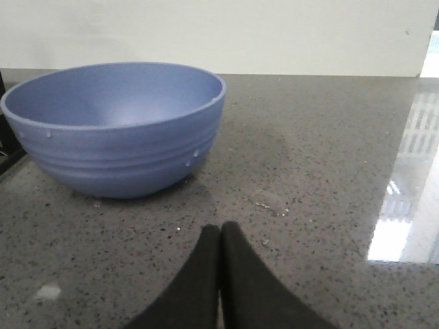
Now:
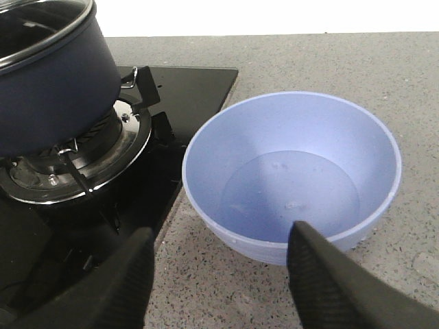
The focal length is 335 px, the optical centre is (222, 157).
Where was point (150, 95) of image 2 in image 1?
out of view
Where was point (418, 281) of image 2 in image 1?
[254, 208]
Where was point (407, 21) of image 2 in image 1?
[251, 65]
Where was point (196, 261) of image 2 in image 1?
[13, 219]
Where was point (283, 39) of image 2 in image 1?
hidden
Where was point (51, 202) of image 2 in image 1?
out of view
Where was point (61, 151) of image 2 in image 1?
out of view
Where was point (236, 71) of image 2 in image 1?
hidden
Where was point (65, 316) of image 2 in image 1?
on the gripper
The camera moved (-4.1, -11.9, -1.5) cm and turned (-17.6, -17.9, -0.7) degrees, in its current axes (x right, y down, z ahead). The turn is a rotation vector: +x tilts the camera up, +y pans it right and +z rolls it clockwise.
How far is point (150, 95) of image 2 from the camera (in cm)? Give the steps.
Match in image 1: out of view, so can't triangulate
Depth by eye ≈ 39.6 cm
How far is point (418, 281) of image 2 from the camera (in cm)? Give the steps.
Match in image 1: (254, 208)
Lens distortion: small
Corrected for the turn = (254, 208) rotated by (17.6, 17.9, 0.7) degrees = (368, 104)
Parallax in y = 104 - 281 = -177 px
Pixels from centre = 104 - 157 = -53 px
Depth = (focal length × move down - pixels from centre × move ahead) / parallax = (335 × (-11.9) - (-53) × (-1.5)) / (-177) = (-3986.5 - 79.5) / (-177) = -4066 / (-177) = 23.0 cm
